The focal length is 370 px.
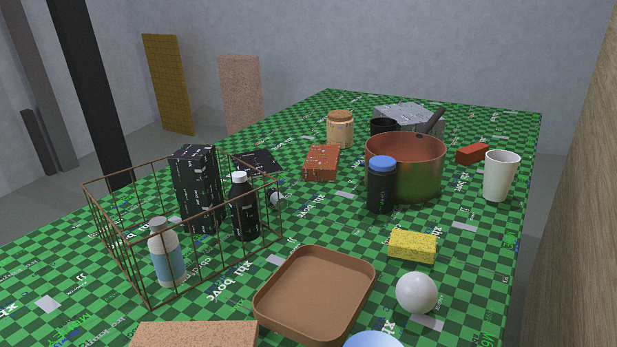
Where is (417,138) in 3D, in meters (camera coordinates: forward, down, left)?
(1.008, -0.095, -0.298)

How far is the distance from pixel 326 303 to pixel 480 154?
717 mm

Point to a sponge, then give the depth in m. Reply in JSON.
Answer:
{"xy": [412, 247], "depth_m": 0.698}

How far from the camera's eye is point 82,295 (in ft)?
2.20

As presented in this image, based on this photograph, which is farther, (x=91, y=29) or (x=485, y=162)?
(x=91, y=29)

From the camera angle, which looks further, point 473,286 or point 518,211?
point 518,211

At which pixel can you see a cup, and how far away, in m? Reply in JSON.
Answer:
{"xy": [498, 173], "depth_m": 0.853}

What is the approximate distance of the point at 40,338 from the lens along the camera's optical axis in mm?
590

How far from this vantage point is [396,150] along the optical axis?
1.04 meters

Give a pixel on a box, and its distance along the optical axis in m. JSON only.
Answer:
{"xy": [321, 163], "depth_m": 1.031}

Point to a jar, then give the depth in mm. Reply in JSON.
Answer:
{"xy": [381, 184], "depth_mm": 821}

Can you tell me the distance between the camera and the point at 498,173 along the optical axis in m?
0.85

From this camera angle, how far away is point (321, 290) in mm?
654

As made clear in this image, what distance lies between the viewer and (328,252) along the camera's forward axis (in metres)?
0.73

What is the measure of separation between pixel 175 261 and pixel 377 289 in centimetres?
36.4

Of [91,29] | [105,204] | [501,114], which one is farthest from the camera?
[91,29]

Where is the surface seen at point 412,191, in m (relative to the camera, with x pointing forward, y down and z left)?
(0.879, 0.042, -0.247)

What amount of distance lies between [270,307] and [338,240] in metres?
0.22

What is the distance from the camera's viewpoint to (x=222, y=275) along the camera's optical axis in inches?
27.62

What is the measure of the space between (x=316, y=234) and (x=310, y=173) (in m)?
0.24

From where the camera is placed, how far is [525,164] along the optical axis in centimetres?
106.0
